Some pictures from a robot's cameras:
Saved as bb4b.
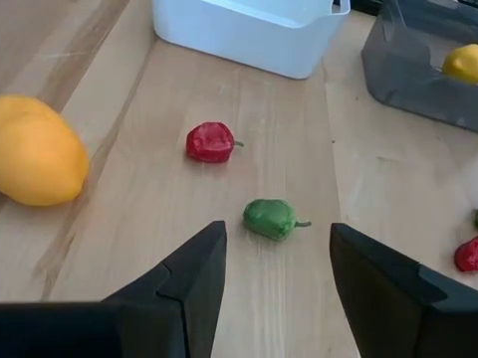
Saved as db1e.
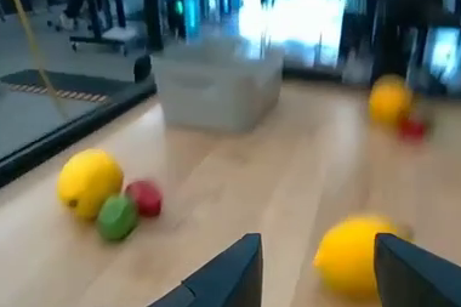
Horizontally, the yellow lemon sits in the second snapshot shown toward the left.
